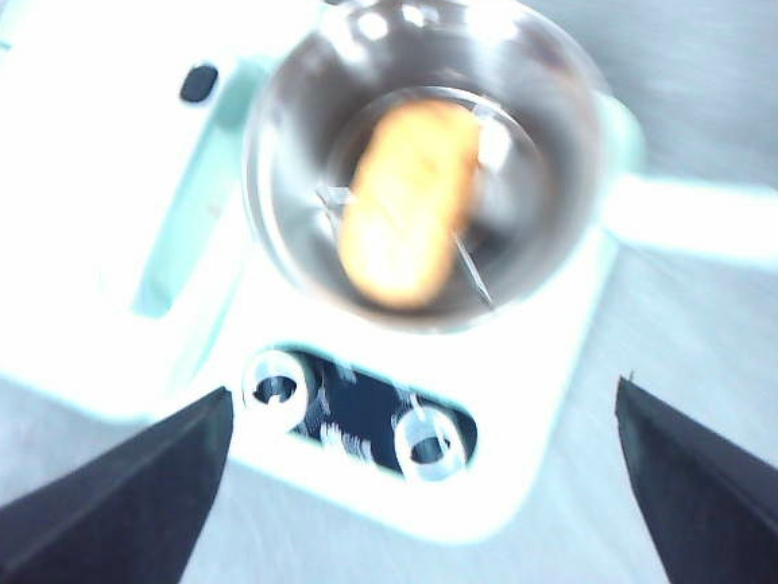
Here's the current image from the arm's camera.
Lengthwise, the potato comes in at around 9.4 centimetres.
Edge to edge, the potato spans 5.2 centimetres.
